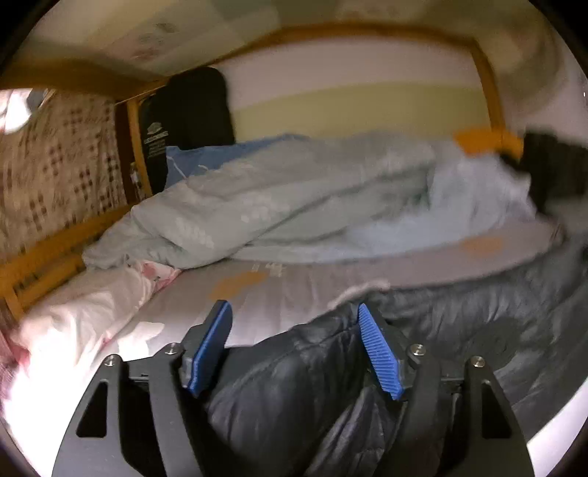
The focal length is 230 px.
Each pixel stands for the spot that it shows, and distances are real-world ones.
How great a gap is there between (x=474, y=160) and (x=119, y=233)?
121.6 cm

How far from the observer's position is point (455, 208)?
0.461 metres

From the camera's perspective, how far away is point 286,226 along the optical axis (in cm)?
59.4

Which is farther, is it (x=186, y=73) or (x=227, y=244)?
(x=186, y=73)

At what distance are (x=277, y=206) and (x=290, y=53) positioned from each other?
2.741 ft

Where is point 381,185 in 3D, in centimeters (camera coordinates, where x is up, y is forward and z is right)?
(17.9, 61.8, 26.4)

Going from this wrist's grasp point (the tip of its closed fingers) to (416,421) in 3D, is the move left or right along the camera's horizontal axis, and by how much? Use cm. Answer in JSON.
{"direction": "right", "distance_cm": 3.5}

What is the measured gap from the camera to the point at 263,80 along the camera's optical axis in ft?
2.783

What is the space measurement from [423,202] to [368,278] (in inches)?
13.84

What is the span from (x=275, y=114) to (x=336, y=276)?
2.688 feet

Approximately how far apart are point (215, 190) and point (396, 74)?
3.321ft

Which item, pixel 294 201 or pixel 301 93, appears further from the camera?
pixel 301 93

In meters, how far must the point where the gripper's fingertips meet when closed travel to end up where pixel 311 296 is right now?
0.292

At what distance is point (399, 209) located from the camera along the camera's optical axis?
0.587 meters

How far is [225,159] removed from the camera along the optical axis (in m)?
0.900

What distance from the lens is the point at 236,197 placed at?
1.973ft

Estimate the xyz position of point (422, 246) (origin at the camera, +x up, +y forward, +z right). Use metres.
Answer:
(-0.003, 0.460, 0.300)

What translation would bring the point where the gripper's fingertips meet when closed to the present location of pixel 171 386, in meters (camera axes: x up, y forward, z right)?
(-0.010, -0.076, -0.039)

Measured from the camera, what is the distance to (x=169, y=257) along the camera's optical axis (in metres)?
0.607

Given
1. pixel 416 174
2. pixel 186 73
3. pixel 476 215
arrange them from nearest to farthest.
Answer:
pixel 476 215 → pixel 416 174 → pixel 186 73

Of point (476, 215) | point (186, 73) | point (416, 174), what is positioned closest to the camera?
point (476, 215)

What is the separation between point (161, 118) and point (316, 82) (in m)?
0.764

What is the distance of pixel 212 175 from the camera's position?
69.9cm

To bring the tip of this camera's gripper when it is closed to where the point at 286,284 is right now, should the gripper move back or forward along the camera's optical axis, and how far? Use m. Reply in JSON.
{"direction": "forward", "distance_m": 0.334}

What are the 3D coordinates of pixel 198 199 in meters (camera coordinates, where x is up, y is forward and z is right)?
(0.139, 0.634, -0.283)

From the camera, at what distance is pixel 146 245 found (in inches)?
23.91
